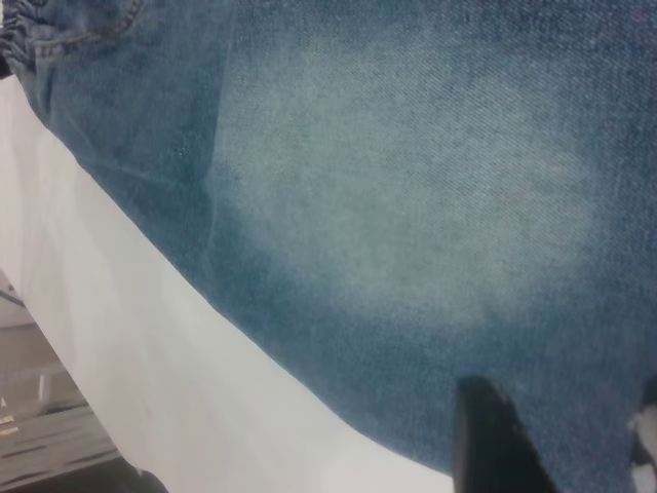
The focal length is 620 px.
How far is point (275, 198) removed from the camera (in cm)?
26.8

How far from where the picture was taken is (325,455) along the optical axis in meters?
0.283

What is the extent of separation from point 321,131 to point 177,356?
19.6cm

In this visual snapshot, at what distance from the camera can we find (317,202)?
0.830ft

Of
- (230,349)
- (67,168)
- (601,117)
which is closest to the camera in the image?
(601,117)

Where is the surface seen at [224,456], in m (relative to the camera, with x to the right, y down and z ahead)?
(-0.055, 0.115, 0.352)

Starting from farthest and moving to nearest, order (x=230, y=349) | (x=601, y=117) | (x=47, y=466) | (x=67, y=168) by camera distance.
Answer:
(x=47, y=466) → (x=67, y=168) → (x=230, y=349) → (x=601, y=117)

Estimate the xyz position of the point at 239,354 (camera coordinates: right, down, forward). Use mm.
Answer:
(-44, 55, 330)

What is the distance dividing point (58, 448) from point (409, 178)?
1.256m

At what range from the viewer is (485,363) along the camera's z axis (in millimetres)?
207

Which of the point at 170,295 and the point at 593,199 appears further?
the point at 170,295

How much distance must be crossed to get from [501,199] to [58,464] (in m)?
1.239

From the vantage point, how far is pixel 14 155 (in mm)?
581

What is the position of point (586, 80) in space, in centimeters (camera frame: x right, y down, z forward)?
(7.4, -4.8, 17.6)

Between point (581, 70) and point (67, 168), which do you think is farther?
point (67, 168)

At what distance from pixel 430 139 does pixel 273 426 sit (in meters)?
0.172

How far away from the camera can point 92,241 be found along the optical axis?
0.465 metres

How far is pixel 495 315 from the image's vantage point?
0.666ft

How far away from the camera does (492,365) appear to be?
20.5 centimetres

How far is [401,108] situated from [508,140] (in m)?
0.042

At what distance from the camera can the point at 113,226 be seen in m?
0.436

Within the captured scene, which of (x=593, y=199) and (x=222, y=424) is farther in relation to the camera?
(x=222, y=424)

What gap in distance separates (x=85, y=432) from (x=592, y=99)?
4.423ft
